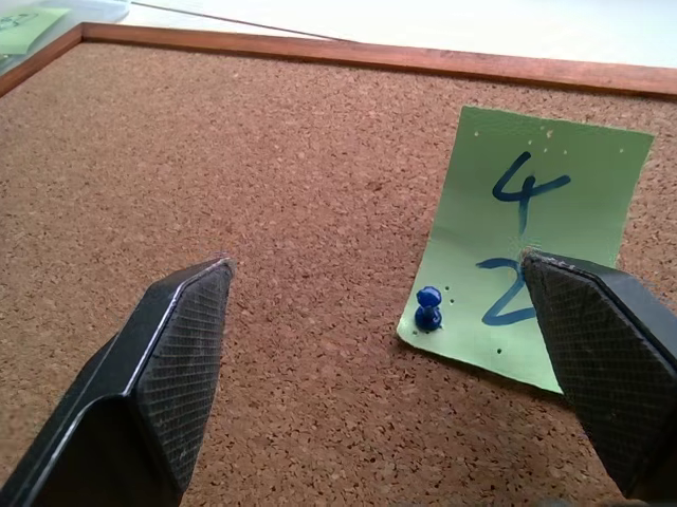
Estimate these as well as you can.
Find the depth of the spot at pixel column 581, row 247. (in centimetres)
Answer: About 11.7 centimetres from the camera.
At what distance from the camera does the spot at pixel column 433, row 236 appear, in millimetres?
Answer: About 130 millimetres from the camera.
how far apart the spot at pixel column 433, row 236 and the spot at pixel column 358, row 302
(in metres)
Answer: It's about 0.032 metres.
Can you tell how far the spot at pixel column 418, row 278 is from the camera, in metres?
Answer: 0.125 metres, roughly.
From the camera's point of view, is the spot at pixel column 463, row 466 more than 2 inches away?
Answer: Yes.
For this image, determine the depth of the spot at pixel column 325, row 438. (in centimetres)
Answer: Depth: 10.3 centimetres.
